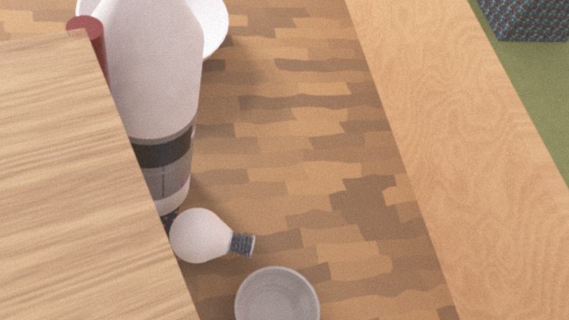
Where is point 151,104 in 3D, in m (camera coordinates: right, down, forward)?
(-0.102, -0.043, 0.383)

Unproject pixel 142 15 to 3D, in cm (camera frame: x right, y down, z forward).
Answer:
(-9.6, -9.7, 33.4)

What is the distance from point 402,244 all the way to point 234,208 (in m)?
0.20

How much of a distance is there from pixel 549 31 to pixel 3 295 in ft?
8.31

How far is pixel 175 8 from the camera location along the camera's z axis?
346 millimetres

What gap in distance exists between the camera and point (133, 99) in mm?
376

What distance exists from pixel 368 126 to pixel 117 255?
0.50m

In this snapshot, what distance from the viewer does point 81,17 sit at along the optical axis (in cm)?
30.4

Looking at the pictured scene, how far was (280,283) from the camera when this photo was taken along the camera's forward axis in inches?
20.79

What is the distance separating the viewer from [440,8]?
56.6 centimetres

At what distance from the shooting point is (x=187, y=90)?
39.4cm

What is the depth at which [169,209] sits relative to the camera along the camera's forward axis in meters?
0.55

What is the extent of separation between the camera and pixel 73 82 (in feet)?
0.91

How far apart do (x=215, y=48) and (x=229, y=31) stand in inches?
4.35

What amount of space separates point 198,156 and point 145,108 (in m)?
0.22

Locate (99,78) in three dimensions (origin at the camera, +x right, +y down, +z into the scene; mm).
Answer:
(-105, -46, 283)

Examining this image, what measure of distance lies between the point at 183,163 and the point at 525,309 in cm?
35.1

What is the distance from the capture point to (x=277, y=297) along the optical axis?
1.734 feet
